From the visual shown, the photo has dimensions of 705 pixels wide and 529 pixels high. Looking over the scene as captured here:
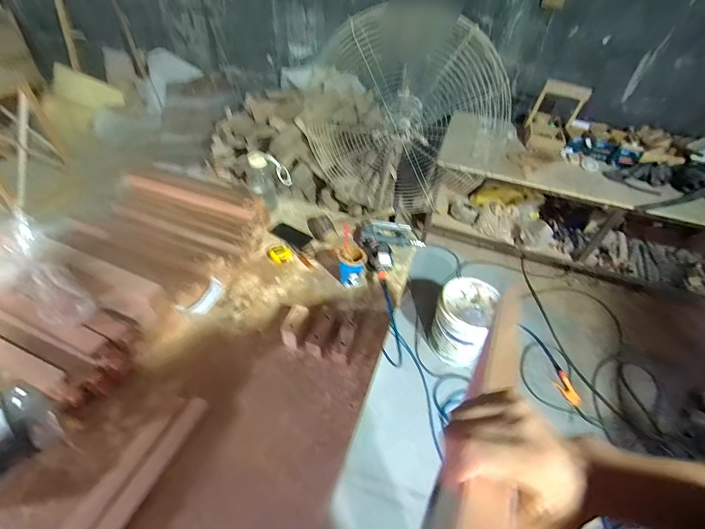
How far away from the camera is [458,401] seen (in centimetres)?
159.8

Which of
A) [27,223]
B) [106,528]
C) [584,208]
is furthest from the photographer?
[584,208]

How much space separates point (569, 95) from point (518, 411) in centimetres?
239.6

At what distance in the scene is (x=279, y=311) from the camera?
3.420 ft

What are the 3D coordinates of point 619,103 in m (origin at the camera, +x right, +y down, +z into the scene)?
(1.726, -1.038, 2.180)

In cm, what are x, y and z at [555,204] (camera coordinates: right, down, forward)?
(134.5, -39.5, 224.0)

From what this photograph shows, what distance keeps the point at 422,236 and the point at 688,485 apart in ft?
6.532

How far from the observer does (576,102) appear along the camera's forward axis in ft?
6.642

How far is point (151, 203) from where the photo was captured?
1.221 meters

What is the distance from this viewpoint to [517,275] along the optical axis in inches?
87.71

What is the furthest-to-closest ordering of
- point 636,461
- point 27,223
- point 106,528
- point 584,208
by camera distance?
point 584,208
point 27,223
point 106,528
point 636,461

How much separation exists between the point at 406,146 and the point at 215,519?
130.8 cm

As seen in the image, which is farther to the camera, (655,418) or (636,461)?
(655,418)

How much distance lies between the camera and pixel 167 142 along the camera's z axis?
2.356 meters

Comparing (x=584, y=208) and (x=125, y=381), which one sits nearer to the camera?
(x=125, y=381)

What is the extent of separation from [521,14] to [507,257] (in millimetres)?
1490

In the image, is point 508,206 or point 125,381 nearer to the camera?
point 125,381

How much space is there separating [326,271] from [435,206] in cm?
125.4

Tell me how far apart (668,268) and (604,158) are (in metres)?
0.753

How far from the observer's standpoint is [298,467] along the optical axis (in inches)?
29.89

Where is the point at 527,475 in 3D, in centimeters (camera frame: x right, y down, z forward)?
(11.9, 14.3, 22.8)

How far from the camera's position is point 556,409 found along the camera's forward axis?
1592 millimetres

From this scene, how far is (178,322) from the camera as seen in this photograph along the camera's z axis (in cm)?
95.2
